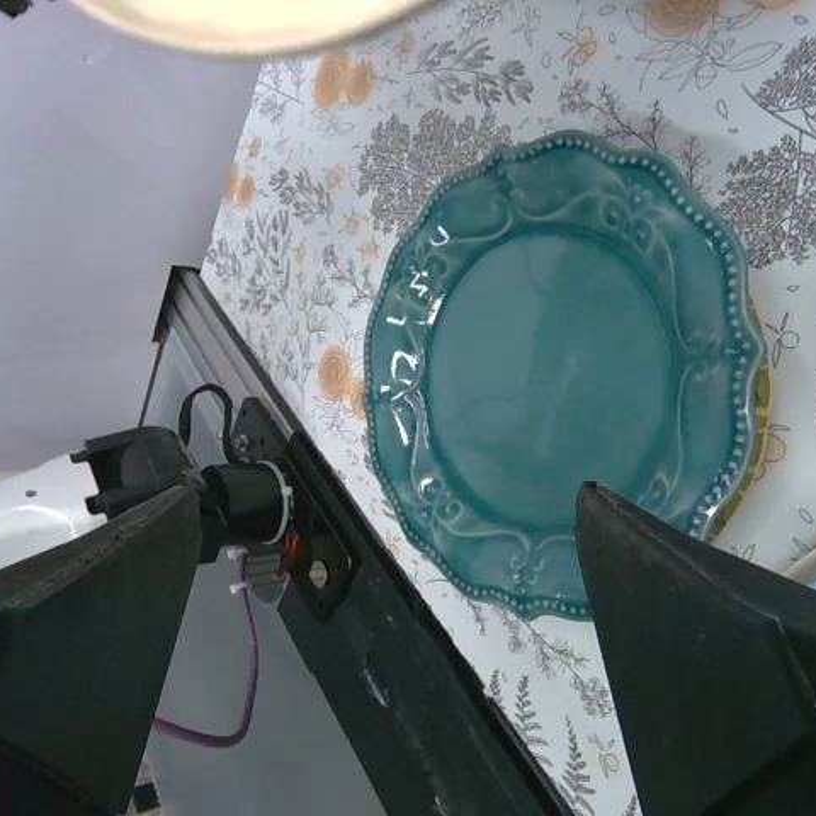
The teal plate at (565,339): nearer than 10 cm to the end effector's fingertips?
Nope
